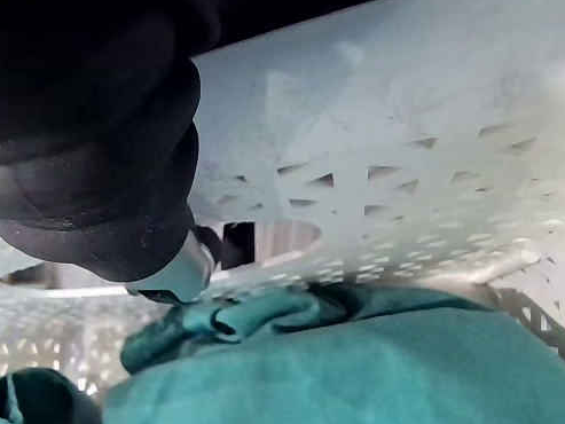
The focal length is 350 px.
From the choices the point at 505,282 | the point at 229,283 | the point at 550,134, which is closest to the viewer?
the point at 550,134

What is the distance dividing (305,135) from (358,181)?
0.99 inches

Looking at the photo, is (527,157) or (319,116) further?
(527,157)

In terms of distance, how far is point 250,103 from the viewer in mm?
74

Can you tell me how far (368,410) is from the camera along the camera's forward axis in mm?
141

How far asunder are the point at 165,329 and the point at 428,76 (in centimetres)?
18.9

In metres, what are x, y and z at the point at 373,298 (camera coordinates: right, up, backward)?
(0.050, -0.049, -0.201)

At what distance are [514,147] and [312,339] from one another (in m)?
0.110

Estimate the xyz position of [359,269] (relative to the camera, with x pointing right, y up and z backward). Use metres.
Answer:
(0.040, -0.031, -0.188)

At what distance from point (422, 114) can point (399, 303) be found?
0.139 metres

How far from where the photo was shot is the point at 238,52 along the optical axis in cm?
6.6

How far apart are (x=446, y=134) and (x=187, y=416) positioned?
0.496ft

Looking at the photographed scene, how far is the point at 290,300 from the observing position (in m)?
0.194

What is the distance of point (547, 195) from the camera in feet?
0.441

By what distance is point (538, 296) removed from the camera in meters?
0.203

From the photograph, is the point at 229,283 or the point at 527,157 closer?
the point at 527,157

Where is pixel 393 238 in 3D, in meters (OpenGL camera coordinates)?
(0.045, -0.011, -0.148)

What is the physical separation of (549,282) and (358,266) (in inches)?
4.00

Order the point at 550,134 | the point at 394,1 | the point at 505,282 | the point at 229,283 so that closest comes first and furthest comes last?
1. the point at 394,1
2. the point at 550,134
3. the point at 229,283
4. the point at 505,282

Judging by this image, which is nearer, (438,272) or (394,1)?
(394,1)

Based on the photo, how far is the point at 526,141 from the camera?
0.329 feet

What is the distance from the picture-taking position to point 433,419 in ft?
0.441

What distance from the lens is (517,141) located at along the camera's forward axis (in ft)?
0.326
